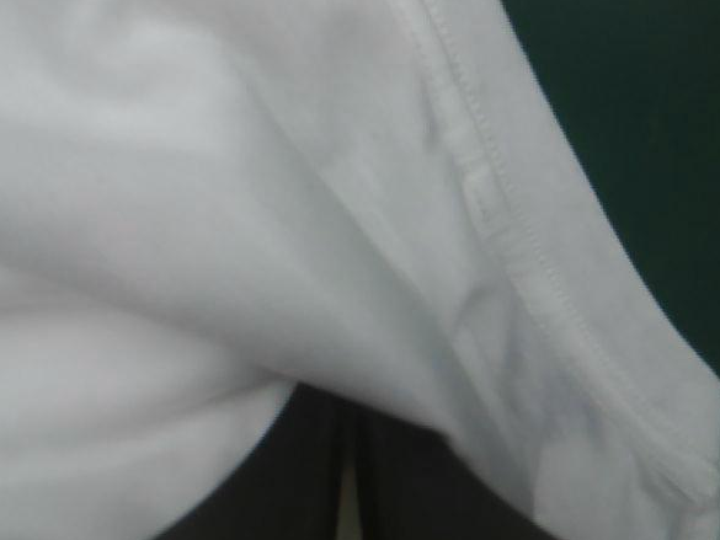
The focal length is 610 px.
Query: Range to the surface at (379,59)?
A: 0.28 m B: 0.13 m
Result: B: 0.13 m
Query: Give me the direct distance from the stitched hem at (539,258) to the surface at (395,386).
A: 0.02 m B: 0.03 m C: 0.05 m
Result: C: 0.05 m
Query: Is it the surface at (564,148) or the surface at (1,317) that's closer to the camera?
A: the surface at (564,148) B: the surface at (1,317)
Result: B: the surface at (1,317)
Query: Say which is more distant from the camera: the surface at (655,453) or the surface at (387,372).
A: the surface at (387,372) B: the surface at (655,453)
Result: B: the surface at (655,453)
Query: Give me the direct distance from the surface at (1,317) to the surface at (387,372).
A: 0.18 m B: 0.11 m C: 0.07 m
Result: C: 0.07 m
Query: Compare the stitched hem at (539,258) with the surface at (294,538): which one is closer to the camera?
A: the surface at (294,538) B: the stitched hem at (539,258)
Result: A: the surface at (294,538)
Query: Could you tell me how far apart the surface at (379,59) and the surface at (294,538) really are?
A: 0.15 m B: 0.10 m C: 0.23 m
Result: B: 0.10 m
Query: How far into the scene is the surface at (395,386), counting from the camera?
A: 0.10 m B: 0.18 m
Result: A: 0.10 m
